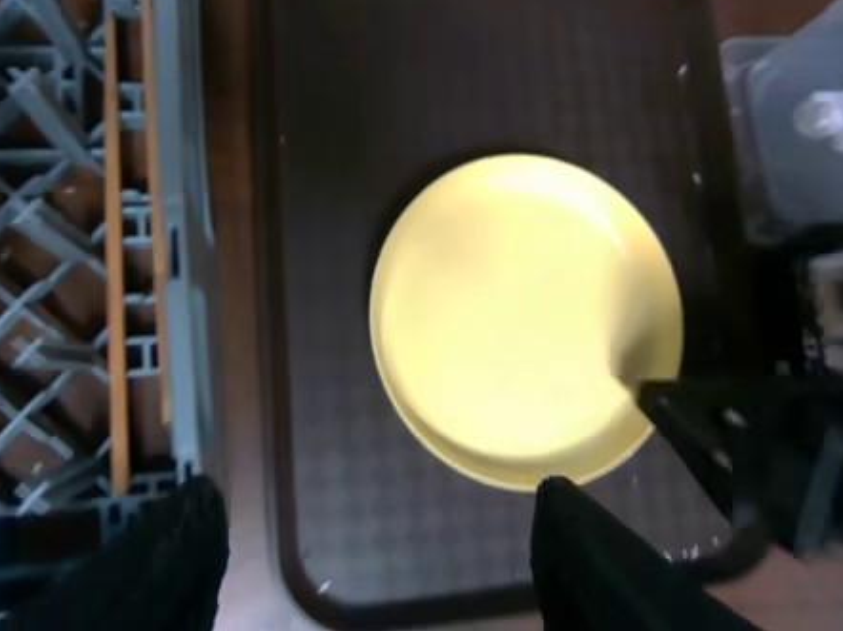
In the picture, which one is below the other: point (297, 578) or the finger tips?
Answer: point (297, 578)
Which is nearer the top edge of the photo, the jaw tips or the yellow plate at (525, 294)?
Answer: the yellow plate at (525, 294)
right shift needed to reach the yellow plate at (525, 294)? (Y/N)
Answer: Y
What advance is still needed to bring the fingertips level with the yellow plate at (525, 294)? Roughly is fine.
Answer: 25 cm
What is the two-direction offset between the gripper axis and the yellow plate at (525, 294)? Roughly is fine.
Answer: right 9 cm, down 9 cm
